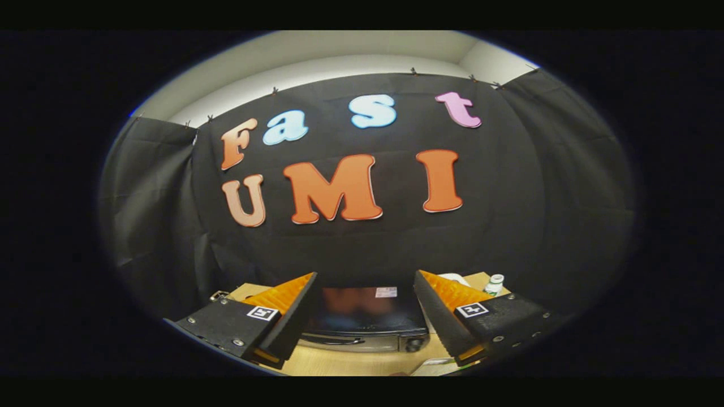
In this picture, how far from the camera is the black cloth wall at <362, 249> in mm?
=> 858 mm.
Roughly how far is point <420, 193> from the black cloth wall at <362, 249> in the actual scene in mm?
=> 399 mm.
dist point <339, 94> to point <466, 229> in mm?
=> 1006 mm.
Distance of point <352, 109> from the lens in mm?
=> 775 mm.
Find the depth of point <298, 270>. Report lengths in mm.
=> 905 mm.
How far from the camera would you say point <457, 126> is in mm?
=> 745 mm.
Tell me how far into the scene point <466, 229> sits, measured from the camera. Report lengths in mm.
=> 810 mm.
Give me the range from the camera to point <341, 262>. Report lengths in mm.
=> 875 mm.
